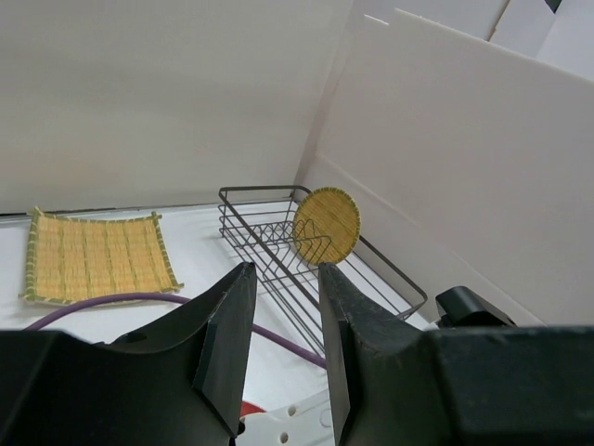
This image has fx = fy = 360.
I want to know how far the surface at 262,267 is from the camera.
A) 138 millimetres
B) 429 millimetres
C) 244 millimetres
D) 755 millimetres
D)
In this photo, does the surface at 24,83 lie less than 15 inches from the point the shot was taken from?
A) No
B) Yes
A)
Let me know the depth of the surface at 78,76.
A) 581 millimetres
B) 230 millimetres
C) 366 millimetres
A)
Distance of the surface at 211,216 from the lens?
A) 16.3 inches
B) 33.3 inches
B)
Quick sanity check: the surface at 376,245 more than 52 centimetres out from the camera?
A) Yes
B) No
A)
